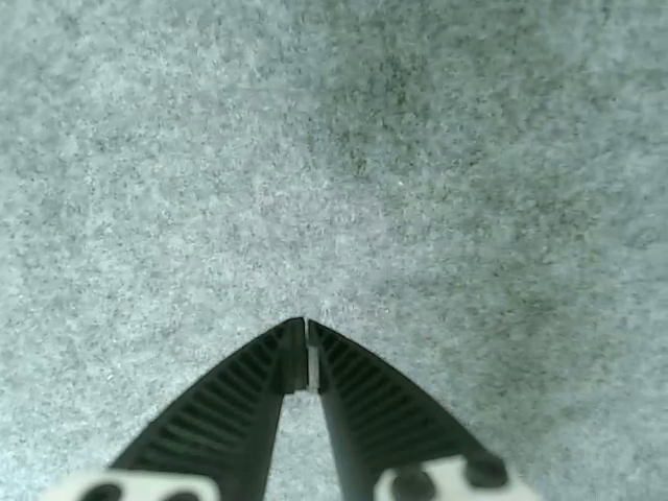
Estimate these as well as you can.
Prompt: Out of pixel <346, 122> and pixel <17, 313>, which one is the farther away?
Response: pixel <17, 313>

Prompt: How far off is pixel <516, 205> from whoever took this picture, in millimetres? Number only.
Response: 178

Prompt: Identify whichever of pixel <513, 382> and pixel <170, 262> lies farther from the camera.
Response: pixel <513, 382>

